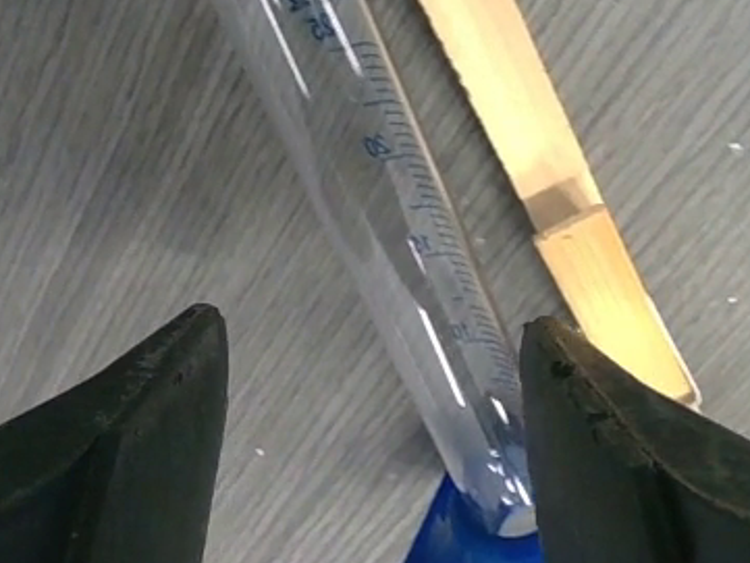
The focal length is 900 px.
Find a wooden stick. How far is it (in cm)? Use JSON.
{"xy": [474, 38], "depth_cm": 13.5}
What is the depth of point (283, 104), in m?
0.14
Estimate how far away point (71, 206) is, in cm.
15.3
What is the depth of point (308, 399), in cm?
18.3
